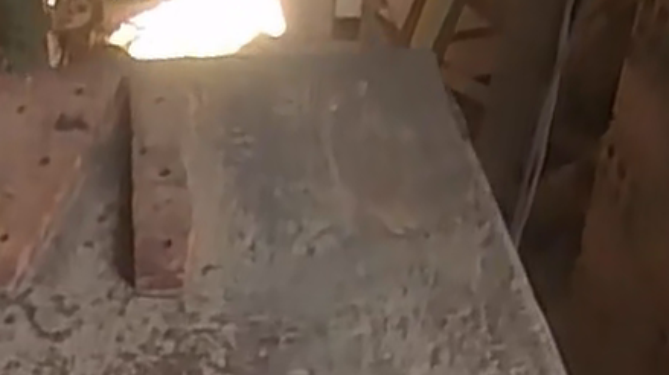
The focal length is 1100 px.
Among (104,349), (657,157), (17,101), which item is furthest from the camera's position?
(657,157)

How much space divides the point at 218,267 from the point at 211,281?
13mm

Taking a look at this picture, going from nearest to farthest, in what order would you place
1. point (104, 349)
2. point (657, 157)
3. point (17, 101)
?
point (104, 349) < point (17, 101) < point (657, 157)

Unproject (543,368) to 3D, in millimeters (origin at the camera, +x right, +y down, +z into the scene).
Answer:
(141, 122, 747)

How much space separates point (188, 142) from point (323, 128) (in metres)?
0.12

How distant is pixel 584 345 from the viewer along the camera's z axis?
5.164 ft

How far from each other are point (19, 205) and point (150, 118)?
13.8 centimetres

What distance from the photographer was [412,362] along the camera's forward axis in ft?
2.46

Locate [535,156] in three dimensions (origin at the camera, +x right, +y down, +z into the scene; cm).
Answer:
(23.5, -3.7, 128.2)

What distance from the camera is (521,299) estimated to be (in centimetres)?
79.7

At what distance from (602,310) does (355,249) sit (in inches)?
31.54

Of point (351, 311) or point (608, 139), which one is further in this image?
point (608, 139)

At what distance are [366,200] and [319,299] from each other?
0.12 m

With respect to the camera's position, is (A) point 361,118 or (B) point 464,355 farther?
(A) point 361,118

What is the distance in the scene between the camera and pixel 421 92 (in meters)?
0.97

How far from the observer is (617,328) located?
4.879 feet

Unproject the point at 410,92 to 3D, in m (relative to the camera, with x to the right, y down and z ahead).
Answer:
(0.068, -0.085, 0.975)

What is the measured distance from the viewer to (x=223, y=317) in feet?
2.51

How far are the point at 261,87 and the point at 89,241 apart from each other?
0.834 ft

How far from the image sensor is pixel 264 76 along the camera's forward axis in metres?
1.04

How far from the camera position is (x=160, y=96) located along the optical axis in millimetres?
940

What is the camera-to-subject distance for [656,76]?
1271 mm

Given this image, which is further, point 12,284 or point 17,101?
point 17,101
